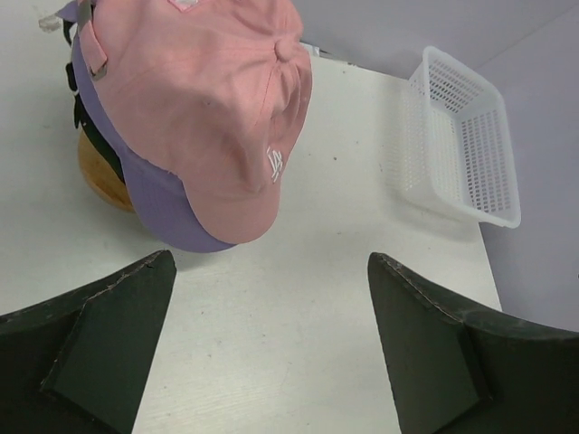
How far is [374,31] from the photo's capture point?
70.4cm

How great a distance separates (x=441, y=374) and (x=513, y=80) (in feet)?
3.066

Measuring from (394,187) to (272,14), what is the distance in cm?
51.7

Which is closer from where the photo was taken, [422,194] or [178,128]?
[178,128]

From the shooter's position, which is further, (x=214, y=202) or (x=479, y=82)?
(x=479, y=82)

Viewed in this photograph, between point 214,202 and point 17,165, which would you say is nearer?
point 214,202

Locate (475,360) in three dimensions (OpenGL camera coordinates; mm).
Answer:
(37, -27, -68)

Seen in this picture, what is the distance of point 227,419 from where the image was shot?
0.450m

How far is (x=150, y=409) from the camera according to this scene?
0.413 metres

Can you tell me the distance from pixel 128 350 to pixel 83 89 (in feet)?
0.826

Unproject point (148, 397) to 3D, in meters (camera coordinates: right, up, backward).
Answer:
(-0.158, -0.209, -0.415)

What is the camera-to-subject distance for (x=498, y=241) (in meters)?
0.832

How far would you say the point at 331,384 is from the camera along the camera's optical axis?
53.3 centimetres

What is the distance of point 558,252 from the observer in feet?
2.389

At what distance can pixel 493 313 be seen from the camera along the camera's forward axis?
0.083 m

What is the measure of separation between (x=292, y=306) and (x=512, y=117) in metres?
0.679

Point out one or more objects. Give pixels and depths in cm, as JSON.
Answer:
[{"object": "lavender cap", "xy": [163, 203], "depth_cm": 34.1}, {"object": "round wooden stand", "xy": [99, 172], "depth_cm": 43.6}, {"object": "pink cap", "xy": [208, 99], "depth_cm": 23.1}]

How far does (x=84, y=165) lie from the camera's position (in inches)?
17.12
